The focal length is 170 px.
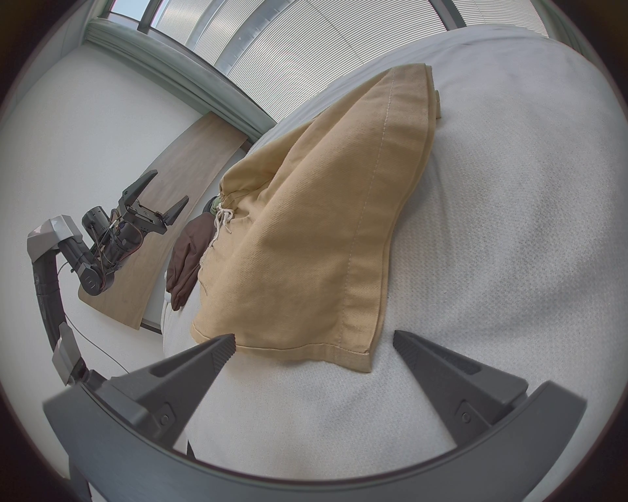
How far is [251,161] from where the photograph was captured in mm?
223

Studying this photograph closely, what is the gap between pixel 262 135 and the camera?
115.0cm

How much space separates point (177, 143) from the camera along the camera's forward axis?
0.801 m

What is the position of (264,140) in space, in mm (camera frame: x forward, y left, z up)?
(858, 286, 647)

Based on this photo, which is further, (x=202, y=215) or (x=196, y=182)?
(x=196, y=182)

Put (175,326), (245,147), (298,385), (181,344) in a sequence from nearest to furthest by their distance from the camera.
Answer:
(298,385) < (181,344) < (175,326) < (245,147)

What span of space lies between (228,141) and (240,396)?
146.8 cm

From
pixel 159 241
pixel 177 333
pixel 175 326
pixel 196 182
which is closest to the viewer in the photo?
pixel 177 333

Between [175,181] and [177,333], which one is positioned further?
[175,181]

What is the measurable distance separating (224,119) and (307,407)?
1644mm

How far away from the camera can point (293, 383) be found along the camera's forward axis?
8.8 cm

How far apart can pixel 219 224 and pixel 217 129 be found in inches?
46.53

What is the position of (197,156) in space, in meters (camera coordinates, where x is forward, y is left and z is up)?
(0.901, 0.777, 0.633)

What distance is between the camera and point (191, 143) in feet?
2.863

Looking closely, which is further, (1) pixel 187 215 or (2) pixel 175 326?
(1) pixel 187 215

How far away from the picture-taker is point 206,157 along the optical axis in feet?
3.113

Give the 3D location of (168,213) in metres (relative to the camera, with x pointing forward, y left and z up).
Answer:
(0.285, 0.307, 0.080)

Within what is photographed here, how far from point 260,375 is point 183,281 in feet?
1.359

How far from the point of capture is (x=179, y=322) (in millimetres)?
356

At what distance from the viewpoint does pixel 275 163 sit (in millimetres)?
201

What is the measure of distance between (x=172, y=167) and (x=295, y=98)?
0.951 m

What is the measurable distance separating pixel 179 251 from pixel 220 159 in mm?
879

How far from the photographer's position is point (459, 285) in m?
0.063
